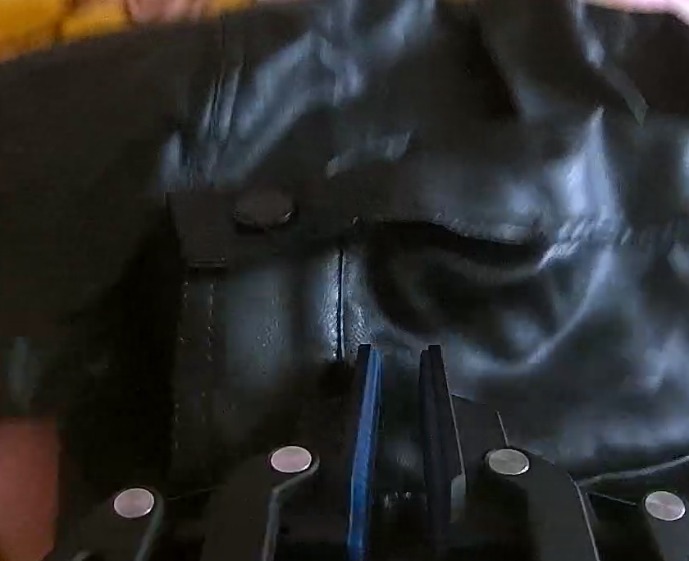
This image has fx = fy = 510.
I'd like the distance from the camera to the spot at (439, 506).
0.073 m.
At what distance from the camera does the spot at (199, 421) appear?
0.108 m.
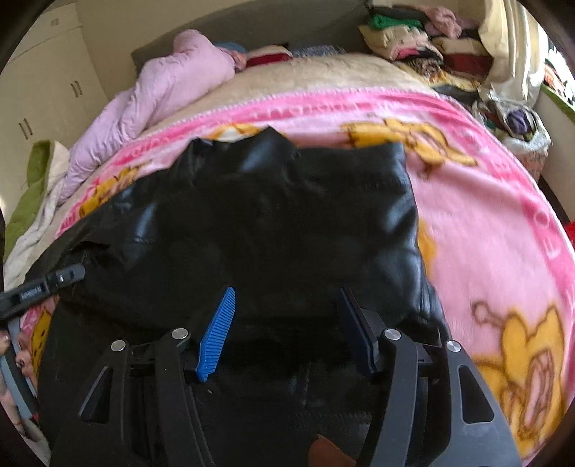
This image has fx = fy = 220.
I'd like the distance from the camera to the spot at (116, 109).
0.608 m.
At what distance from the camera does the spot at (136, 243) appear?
0.201 m.
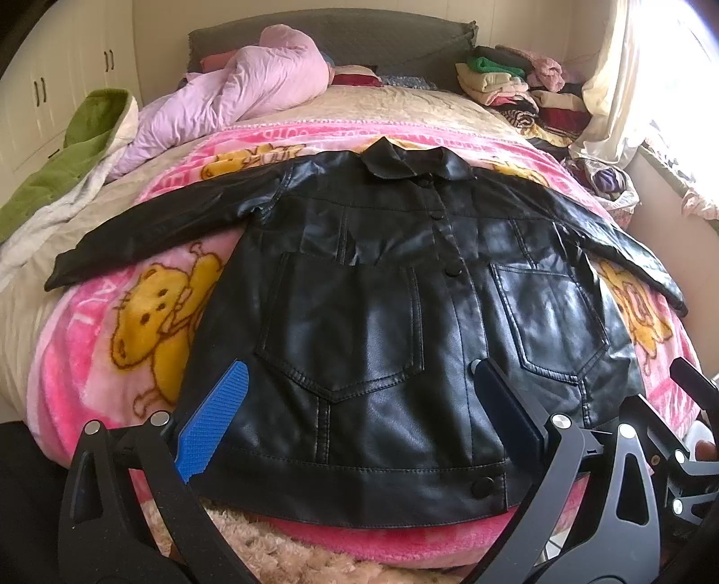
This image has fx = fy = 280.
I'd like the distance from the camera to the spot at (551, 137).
1.239 m.
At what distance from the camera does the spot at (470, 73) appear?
1.311 m.
